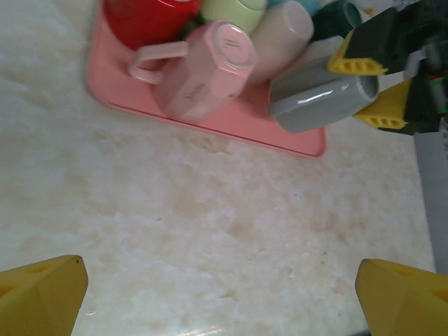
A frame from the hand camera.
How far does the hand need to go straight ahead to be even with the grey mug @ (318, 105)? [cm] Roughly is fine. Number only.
23
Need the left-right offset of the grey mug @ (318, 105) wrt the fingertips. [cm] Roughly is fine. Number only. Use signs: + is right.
10
